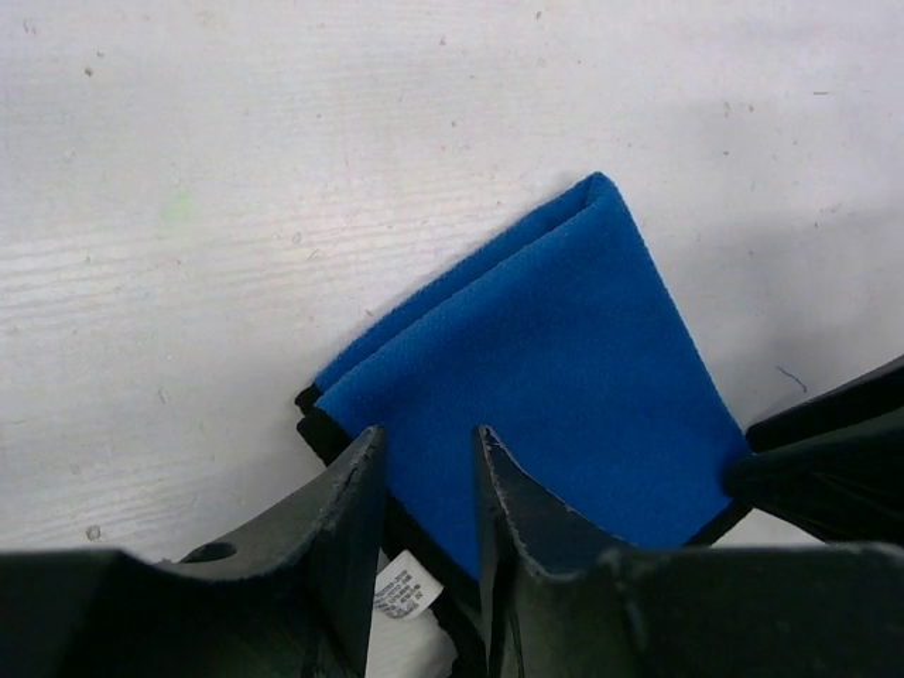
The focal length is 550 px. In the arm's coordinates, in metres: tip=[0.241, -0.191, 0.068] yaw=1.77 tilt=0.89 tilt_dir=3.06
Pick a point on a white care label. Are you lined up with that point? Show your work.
White care label: at (406, 589)
Going straight down, the gripper lands at: (398, 415)
Gap right in the picture ≈ 0.003 m
Gap up in the picture ≈ -0.061 m
Picture right, in the arm's axes = (cos(yaw), sin(yaw)) = (cos(1.77), sin(1.77)) = (-0.198, 0.980)
Picture up, in the arm's axes = (-sin(yaw), cos(yaw)) = (-0.980, -0.198)
Move = gap right × picture right + gap up × picture up = 0.003 × (-0.198, 0.980) + (-0.061) × (-0.980, -0.198) = (0.059, 0.015) m
New position = tip + move = (0.241, -0.191) + (0.059, 0.015) = (0.300, -0.176) m
Length of the move = √(0.059² + 0.015²) = 0.061 m
Lined up (within 0.02 m)? 0.061 ≥ 0.02, so no
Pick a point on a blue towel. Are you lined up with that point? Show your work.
Blue towel: at (551, 339)
Going straight down, the gripper lands at: (398, 415)
Gap right in the picture ≈ 0.058 m
Gap up in the picture ≈ 0.026 m
Picture right, in the arm's axes = (cos(yaw), sin(yaw)) = (cos(1.77), sin(1.77)) = (-0.198, 0.980)
Picture up, in the arm's axes = (-sin(yaw), cos(yaw)) = (-0.980, -0.198)
Move = gap right × picture right + gap up × picture up = 0.058 × (-0.198, 0.980) + 0.026 × (-0.980, -0.198) = (-0.037, 0.052) m
New position = tip + move = (0.241, -0.191) + (-0.037, 0.052) = (0.204, -0.139) m
Length of the move = √((-0.037)² + 0.052²) = 0.064 m
Lined up (within 0.02 m)? 0.064 ≥ 0.02, so no
